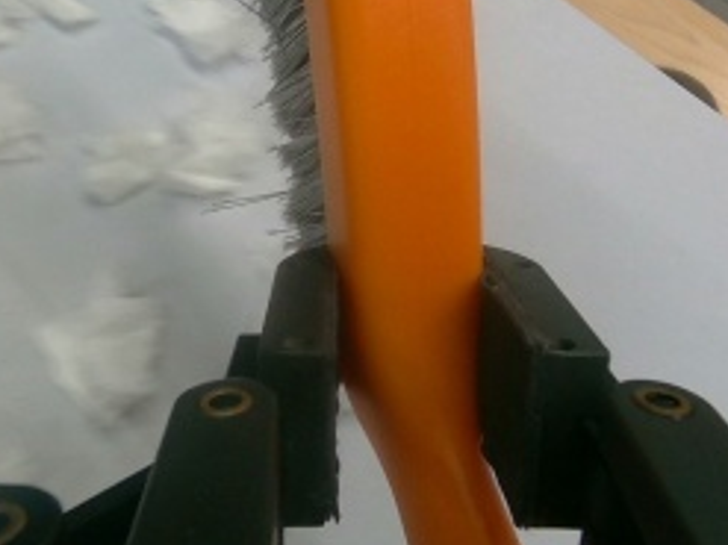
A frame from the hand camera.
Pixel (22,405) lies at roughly 20.4 cm from the camera.
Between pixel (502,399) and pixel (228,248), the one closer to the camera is pixel (502,399).
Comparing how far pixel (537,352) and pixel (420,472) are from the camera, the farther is pixel (420,472).
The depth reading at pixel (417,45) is 8.5 cm.
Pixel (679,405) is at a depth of 7.1 cm.
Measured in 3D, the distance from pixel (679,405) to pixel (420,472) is 3.9 cm.
